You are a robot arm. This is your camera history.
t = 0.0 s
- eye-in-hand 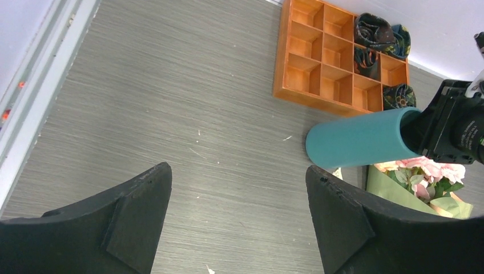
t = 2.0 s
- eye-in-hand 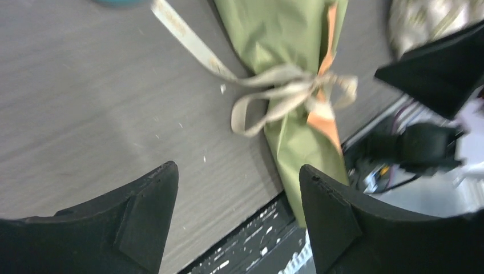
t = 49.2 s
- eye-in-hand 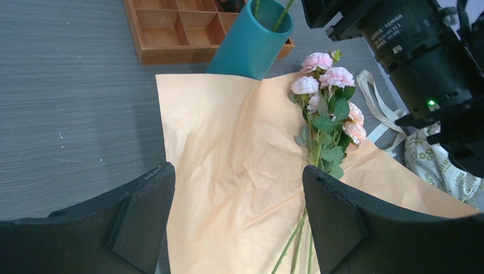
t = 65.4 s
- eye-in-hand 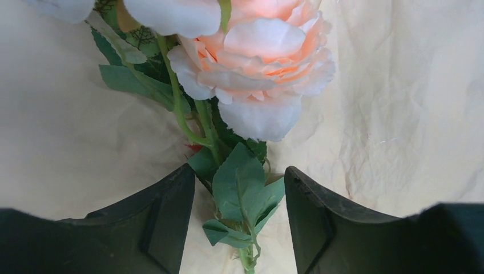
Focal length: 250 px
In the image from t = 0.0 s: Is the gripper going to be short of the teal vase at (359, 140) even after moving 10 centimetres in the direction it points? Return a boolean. true
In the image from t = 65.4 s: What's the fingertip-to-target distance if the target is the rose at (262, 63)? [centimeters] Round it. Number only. 8
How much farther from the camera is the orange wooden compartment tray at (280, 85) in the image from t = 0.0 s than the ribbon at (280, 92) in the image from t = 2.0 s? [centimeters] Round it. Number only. 17
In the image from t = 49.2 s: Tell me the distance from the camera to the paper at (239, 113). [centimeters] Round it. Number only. 36
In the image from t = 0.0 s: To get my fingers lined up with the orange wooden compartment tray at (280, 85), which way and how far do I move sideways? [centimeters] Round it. 8 right
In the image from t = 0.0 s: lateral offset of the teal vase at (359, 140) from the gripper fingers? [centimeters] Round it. 19 right
